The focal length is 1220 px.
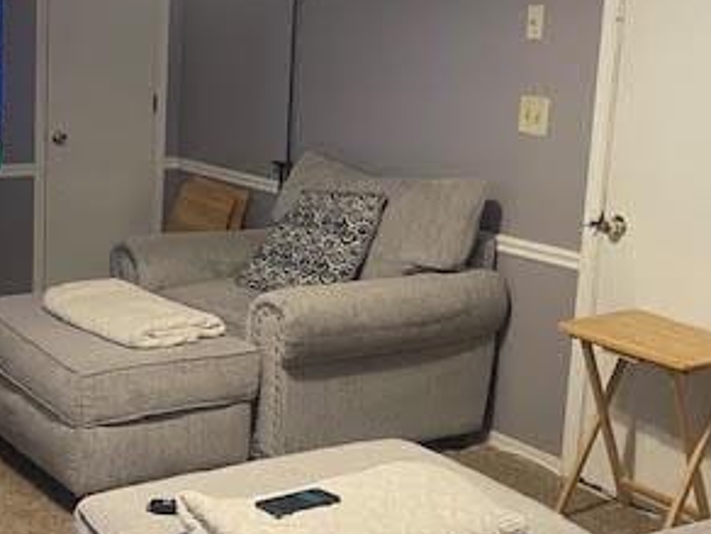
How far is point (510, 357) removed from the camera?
4.45 metres

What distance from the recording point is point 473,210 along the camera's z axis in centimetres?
427

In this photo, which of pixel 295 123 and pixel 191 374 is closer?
pixel 191 374

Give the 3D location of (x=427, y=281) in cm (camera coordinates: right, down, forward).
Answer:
(23, 5, 415)

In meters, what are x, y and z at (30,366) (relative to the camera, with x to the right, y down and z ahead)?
(-0.99, 0.31, 3.67)

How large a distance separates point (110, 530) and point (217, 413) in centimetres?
137

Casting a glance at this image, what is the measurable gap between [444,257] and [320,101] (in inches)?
47.8

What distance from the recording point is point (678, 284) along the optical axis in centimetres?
393

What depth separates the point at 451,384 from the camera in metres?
4.32

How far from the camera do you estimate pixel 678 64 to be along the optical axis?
3.85 metres

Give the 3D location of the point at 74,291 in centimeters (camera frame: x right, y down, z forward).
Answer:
(-95, 8, 407)

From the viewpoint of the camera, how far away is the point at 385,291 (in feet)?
13.1

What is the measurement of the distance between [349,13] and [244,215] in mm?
1109

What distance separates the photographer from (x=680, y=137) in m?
3.87

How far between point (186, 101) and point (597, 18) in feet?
8.27

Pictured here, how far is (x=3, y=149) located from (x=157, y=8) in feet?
3.42

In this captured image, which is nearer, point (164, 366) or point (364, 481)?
point (364, 481)

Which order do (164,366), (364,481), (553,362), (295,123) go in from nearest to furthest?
(364,481), (164,366), (553,362), (295,123)

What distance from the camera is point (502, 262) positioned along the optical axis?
443 centimetres

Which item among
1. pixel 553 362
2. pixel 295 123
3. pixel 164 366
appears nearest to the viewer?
pixel 164 366

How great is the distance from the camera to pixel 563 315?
167 inches

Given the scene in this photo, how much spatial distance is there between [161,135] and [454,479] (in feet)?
12.1

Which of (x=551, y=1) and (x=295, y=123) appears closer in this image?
(x=551, y=1)
